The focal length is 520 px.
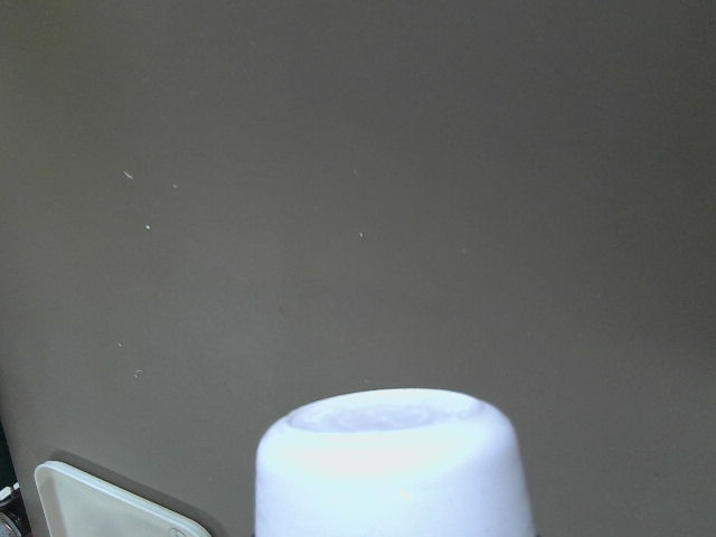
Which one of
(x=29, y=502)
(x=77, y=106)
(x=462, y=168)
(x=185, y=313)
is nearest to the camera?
(x=462, y=168)

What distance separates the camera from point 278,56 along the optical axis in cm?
27.1

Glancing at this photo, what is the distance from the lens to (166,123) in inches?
12.30

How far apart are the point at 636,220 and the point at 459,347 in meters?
0.12

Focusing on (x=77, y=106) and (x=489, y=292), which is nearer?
(x=489, y=292)

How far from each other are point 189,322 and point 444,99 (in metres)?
0.24

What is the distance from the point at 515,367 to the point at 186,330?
0.23 m

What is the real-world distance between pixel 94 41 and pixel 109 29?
0.01 meters

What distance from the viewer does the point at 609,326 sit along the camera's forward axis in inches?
10.58

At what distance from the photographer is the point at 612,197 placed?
243 mm

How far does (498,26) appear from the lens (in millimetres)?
230

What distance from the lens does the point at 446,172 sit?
0.27 m

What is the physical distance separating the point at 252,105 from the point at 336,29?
0.210ft

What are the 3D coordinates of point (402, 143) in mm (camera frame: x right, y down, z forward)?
(22, -66, 268)

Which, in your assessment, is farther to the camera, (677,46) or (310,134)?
(310,134)

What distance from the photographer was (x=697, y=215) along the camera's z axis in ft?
0.77

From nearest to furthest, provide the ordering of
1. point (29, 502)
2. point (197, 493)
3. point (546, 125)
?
point (546, 125) < point (197, 493) < point (29, 502)

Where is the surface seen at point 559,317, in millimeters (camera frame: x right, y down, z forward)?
(107, 24, 276)

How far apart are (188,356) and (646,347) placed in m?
0.30

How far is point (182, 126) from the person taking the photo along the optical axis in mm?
309

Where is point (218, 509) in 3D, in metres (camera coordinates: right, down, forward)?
(-0.124, 0.212, 0.462)

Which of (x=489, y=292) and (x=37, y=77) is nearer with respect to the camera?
(x=489, y=292)

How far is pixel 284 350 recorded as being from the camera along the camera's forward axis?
1.167ft
